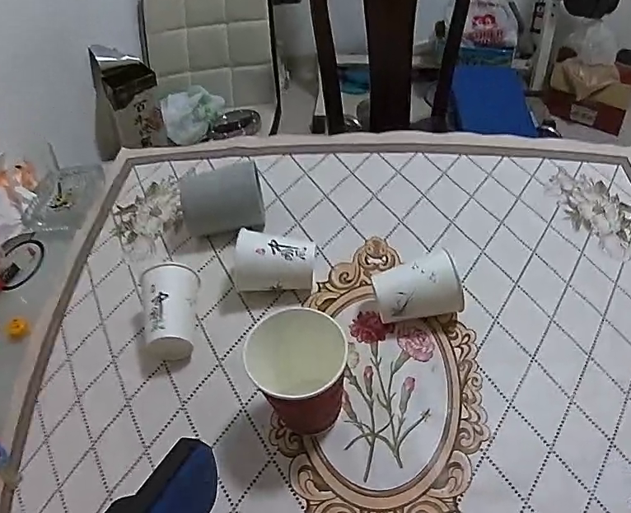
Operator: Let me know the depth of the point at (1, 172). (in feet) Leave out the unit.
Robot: 2.6
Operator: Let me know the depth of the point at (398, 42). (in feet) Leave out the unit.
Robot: 4.3
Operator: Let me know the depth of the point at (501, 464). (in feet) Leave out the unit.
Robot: 1.4
